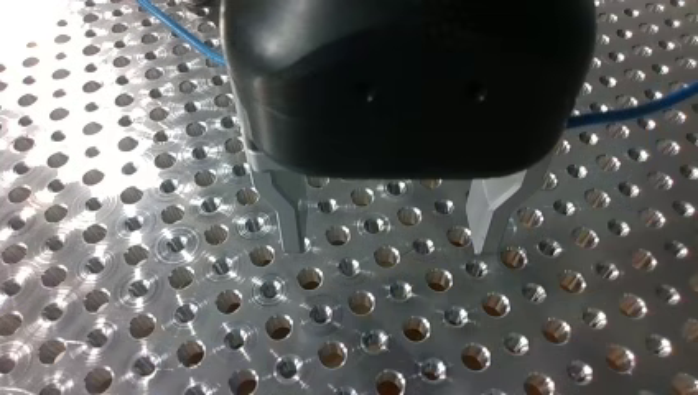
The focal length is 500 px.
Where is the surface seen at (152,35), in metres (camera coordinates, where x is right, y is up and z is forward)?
(-0.103, 0.091, 0.256)

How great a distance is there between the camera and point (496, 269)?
0.579 ft

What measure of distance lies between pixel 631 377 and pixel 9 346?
19.9cm

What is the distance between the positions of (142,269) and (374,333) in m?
0.086

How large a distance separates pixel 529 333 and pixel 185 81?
0.185 m

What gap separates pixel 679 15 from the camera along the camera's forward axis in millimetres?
260

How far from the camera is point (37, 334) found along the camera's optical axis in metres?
0.166

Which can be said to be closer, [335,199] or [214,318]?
[214,318]

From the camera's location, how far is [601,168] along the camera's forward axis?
202mm

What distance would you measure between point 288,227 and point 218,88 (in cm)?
11.0

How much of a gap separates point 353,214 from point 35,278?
11.5 cm

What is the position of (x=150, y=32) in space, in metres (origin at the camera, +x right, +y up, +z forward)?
(-0.105, 0.093, 0.257)

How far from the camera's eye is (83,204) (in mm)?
196

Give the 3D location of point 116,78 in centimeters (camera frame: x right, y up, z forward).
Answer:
(-11.3, 6.4, 23.8)

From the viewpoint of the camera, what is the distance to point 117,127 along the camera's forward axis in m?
0.220

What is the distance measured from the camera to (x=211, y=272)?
17.8 cm

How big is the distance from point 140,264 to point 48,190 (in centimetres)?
5.6

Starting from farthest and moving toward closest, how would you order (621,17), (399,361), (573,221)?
(621,17) → (573,221) → (399,361)

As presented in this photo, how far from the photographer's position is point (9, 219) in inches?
7.56

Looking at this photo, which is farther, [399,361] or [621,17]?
[621,17]

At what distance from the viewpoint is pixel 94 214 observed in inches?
7.60

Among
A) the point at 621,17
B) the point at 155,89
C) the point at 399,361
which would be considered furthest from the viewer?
the point at 621,17
